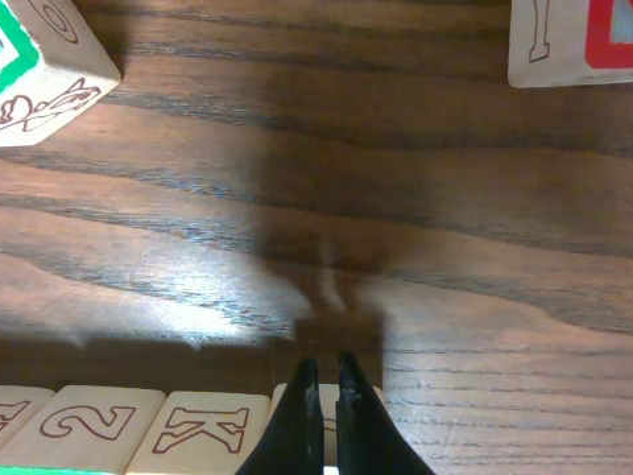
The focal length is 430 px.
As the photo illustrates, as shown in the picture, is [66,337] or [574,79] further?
[66,337]

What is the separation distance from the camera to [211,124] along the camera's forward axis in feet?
0.338

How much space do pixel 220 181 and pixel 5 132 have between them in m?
0.045

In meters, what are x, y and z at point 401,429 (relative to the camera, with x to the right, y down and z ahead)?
(0.024, 0.055, 0.122)

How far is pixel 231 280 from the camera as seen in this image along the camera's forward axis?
0.112 metres

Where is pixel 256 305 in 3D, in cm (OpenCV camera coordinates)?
(-1.6, 1.8, 11.4)

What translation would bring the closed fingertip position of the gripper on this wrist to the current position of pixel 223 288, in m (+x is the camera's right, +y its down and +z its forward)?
(-0.024, -0.021, 0.018)

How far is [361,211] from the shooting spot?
0.107 m

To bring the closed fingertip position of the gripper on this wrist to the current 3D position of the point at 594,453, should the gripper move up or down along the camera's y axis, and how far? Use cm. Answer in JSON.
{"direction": "down", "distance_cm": 2.8}

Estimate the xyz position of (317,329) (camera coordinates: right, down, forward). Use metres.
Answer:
(0.000, 0.025, 0.115)

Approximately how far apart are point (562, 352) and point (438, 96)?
3.01 inches

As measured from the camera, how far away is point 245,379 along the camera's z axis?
0.390 ft

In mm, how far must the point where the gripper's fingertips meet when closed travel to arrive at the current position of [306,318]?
23

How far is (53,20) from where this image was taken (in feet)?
0.271

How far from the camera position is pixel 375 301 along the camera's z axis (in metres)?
0.113

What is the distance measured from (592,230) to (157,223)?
0.111 m

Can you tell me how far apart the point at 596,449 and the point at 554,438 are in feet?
0.042

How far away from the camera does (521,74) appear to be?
0.305 feet

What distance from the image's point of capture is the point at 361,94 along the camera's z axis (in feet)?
0.331

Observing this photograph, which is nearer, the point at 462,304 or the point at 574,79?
the point at 574,79

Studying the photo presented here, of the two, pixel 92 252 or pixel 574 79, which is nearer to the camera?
pixel 574 79

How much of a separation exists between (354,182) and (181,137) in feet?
0.143

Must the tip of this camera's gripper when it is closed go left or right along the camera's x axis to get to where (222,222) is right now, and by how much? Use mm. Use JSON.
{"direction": "left", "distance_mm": 23}

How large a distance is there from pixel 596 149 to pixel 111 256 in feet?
0.409

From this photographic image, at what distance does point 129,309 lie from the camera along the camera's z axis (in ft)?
0.376
